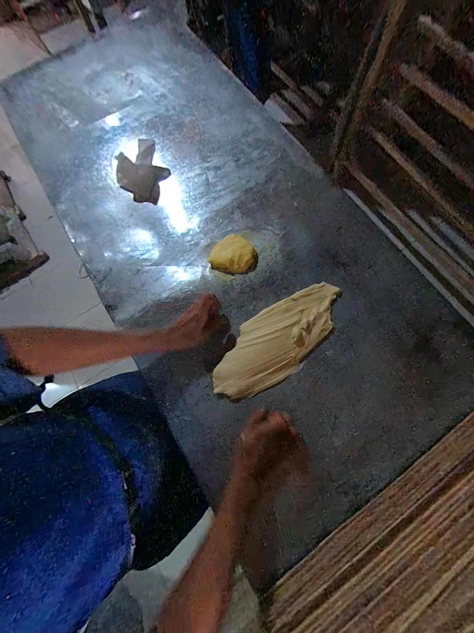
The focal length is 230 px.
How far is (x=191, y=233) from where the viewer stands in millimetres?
575

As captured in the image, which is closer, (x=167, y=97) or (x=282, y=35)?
(x=167, y=97)

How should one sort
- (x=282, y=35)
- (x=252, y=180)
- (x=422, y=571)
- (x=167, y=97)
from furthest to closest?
(x=282, y=35), (x=167, y=97), (x=252, y=180), (x=422, y=571)

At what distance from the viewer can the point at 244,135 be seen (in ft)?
2.161

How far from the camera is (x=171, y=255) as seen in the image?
56.3cm

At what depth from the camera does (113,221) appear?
61.3cm

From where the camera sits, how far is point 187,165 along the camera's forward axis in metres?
0.633

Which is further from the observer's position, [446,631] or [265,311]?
[265,311]

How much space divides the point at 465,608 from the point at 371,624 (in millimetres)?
105

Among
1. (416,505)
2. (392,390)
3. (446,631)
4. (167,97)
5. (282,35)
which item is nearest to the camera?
(446,631)

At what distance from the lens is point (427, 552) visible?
290 mm

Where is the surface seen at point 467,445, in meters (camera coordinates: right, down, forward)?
(0.391, 0.219, 0.383)

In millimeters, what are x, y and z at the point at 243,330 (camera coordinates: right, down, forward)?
(15, 30, 487)

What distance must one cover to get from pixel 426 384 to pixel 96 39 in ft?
5.155

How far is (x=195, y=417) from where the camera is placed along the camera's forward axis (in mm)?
460

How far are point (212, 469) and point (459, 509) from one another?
365mm

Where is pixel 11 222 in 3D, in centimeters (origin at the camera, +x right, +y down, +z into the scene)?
(-164.9, -68.7, 178.4)

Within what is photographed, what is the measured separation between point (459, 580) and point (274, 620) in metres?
0.261

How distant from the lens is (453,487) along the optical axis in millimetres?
340

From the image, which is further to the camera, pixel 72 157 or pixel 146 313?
pixel 72 157

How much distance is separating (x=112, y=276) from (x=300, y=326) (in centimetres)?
44.2

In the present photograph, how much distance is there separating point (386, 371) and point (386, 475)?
19.1 centimetres

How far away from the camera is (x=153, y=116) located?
0.707m
